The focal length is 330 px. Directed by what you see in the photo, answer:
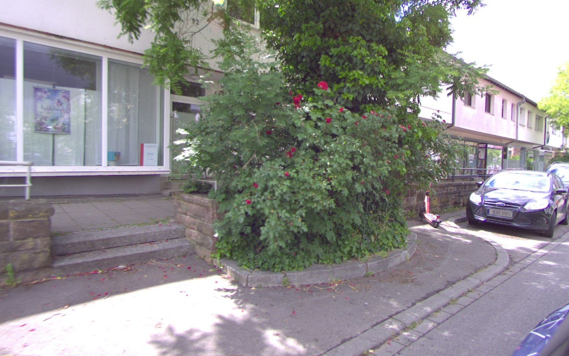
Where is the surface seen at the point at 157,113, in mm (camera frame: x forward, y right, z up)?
(7809, -3027, 1474)

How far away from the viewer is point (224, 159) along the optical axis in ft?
14.1

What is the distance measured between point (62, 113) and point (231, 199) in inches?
186

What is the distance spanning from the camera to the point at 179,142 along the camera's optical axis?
390 cm

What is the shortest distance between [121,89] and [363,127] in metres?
5.92

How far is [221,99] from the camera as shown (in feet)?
11.7

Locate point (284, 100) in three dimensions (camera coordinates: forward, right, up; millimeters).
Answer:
(4902, 1, 1101)

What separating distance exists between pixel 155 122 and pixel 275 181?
17.6 feet

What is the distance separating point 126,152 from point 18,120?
6.82 ft

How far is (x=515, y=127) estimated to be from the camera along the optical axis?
25.0 metres

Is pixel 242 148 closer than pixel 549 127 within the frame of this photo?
Yes

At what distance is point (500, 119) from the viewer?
22.4 meters

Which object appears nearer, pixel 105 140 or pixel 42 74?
pixel 105 140

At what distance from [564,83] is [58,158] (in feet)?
107

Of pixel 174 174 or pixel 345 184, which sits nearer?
pixel 345 184

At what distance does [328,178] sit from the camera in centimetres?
393

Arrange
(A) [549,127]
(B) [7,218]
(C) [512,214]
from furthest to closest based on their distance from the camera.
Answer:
(A) [549,127]
(C) [512,214]
(B) [7,218]

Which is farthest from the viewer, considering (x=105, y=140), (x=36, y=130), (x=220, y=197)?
(x=105, y=140)

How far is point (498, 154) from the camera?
26031 mm

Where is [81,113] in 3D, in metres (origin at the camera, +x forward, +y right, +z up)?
(6.71, -4.19, 1.28)

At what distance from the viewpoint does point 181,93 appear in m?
5.08

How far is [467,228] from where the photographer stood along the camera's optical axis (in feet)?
24.7

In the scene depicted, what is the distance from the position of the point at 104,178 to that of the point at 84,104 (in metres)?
1.55
